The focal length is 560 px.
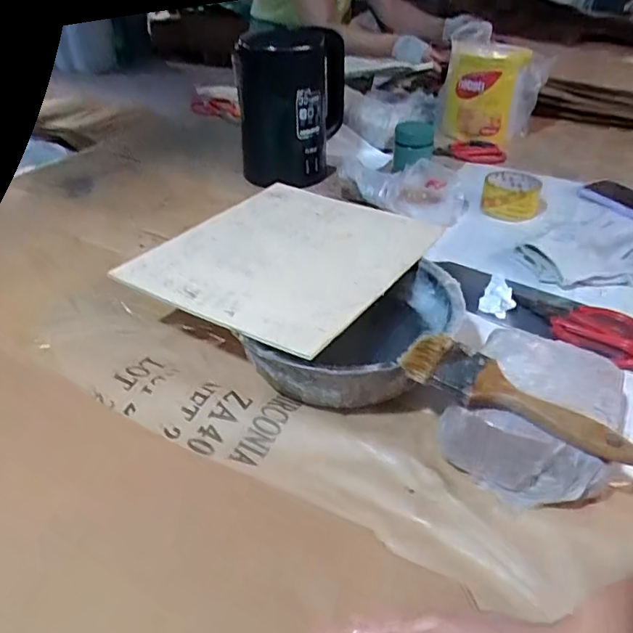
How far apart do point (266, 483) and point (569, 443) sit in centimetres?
22.6

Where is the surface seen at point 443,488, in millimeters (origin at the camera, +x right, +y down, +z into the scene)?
(98, 133, 429)

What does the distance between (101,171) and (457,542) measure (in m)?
0.90

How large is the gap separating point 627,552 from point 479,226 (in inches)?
21.91

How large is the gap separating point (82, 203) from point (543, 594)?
0.86 meters

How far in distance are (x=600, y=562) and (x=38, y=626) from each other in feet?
1.15

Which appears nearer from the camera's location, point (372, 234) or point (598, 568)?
point (598, 568)

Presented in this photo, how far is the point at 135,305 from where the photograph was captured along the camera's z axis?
0.64 m

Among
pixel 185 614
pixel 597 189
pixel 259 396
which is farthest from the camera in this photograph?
pixel 597 189

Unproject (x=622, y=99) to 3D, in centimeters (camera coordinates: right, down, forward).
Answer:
(67.8, -48.2, 123.4)

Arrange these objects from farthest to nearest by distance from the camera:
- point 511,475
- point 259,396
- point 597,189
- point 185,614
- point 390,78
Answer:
point 390,78, point 597,189, point 259,396, point 511,475, point 185,614

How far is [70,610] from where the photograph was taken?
0.33m

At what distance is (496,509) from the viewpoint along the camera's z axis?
41.1 cm

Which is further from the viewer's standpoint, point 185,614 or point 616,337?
point 616,337

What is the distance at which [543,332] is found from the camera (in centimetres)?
62.3

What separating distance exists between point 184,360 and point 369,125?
0.79 m

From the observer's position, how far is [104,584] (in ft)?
1.11

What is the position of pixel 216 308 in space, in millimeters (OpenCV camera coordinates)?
(-91, -8, 507)

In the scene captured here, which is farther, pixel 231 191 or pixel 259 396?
pixel 231 191

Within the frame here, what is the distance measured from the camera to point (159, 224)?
84.9 cm

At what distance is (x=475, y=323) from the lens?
0.63 m

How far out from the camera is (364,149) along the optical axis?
113.1 centimetres

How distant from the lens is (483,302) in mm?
651
